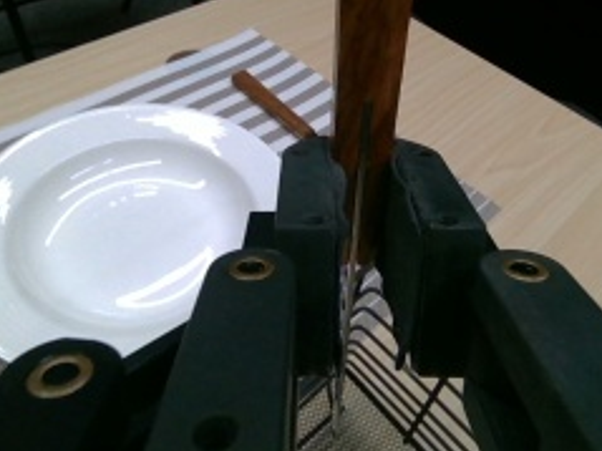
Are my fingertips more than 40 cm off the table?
nope

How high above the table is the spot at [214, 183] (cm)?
about 1.6 cm

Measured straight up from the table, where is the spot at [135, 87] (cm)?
about 0.0 cm

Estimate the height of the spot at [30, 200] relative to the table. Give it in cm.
about 2.3 cm

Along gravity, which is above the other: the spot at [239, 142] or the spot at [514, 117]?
the spot at [239, 142]

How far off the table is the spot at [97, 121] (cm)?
about 3.5 cm

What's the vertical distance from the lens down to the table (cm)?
about 30.7 cm

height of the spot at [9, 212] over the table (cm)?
about 2.7 cm

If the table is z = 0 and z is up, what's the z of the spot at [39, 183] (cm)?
about 2.6 cm

